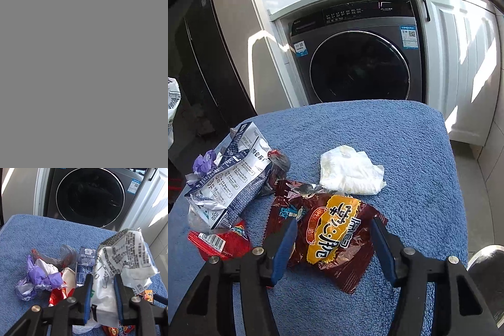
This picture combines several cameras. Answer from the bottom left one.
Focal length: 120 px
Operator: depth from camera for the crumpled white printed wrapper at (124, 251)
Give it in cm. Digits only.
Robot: 11.2
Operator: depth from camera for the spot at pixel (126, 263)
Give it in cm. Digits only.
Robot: 11.1
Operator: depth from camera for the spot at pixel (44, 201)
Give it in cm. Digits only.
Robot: 83.0
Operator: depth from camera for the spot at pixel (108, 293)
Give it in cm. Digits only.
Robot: 9.3
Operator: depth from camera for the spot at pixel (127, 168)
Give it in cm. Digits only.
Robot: 58.0
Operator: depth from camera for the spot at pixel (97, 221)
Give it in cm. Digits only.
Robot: 86.6
